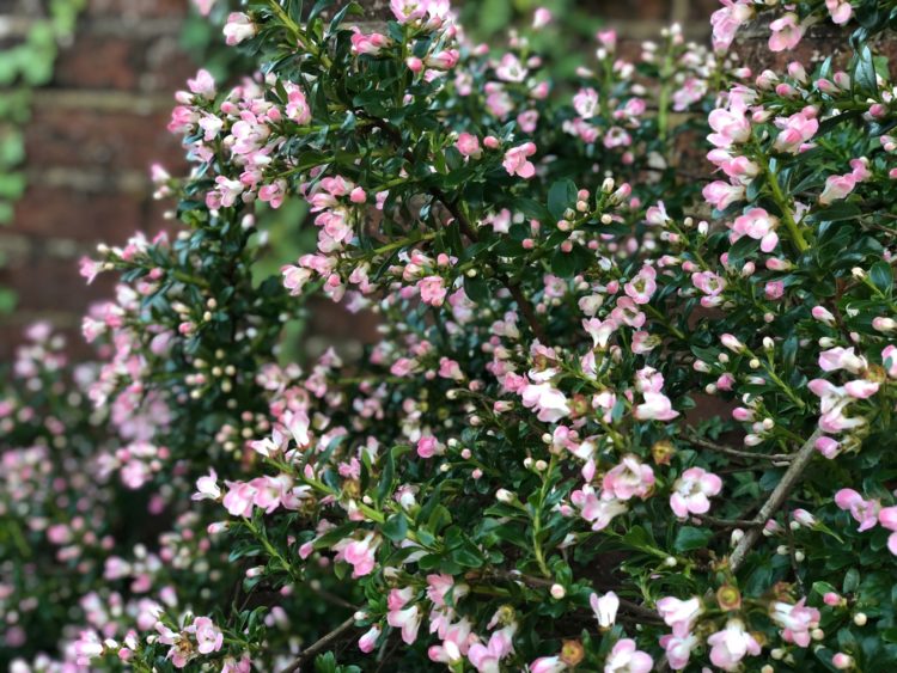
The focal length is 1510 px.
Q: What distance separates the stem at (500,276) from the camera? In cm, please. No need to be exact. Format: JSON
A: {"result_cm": 44}
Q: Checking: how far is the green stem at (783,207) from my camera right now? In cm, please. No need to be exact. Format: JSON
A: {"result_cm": 41}
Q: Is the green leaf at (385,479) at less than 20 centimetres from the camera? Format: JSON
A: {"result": false}
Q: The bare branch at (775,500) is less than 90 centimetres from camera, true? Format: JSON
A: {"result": true}
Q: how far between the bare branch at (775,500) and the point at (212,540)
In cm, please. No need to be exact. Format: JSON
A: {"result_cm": 26}
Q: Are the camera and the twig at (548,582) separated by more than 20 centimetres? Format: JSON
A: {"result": true}
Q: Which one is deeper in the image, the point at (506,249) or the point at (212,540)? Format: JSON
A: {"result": "point at (212,540)"}
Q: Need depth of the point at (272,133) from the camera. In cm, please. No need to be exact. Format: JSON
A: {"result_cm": 41}
